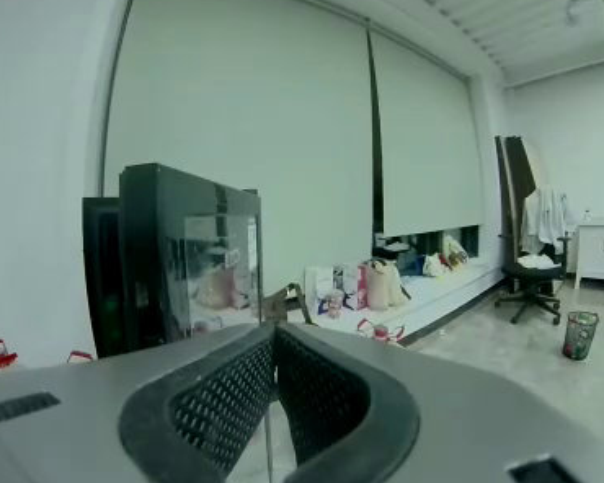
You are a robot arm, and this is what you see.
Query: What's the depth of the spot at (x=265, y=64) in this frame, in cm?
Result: ~123 centimetres
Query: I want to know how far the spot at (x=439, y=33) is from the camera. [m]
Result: ~1.76 metres
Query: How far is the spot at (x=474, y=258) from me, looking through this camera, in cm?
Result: ~253 centimetres
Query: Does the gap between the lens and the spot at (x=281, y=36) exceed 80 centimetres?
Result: yes
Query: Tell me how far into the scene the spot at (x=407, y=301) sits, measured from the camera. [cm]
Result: ~159 centimetres
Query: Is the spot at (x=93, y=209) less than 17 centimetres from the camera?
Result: no
